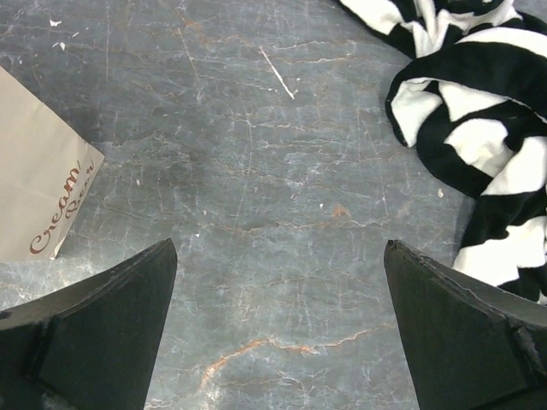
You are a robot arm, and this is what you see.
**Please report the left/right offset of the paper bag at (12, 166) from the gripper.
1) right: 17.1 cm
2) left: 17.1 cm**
2) left: 17.1 cm

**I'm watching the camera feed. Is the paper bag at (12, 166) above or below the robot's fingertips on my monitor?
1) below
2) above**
2) above

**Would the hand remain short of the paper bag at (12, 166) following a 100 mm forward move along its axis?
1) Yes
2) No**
2) No

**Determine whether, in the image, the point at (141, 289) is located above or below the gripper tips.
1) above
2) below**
2) below

